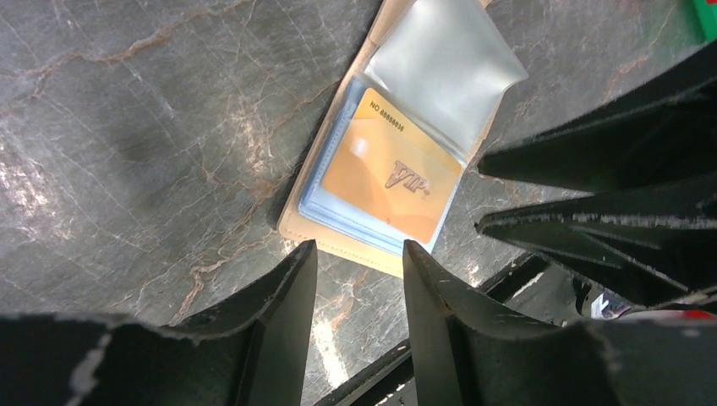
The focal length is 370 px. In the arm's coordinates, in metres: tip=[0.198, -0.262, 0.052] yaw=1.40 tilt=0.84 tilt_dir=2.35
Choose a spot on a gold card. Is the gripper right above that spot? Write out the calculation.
Gold card: at (391, 175)
Where the gripper would land: (317, 227)
Gap right in the picture ≈ 0.041 m
Gap up in the picture ≈ 0.023 m
Picture right, in the arm's axes = (cos(yaw), sin(yaw)) = (cos(1.40), sin(1.40)) = (0.170, 0.985)
Picture up, in the arm's axes = (-sin(yaw), cos(yaw)) = (-0.985, 0.170)
Move = gap right · picture right + gap up · picture up = 0.041 · (0.170, 0.985) + 0.023 · (-0.985, 0.170) = (-0.016, 0.044) m
New position = tip + move = (0.198, -0.262) + (-0.016, 0.044) = (0.182, -0.218) m
Length of the move = √((-0.016)² + 0.044²) = 0.047 m
Lined up (within 0.02 m)? 0.047 ≥ 0.02, so no
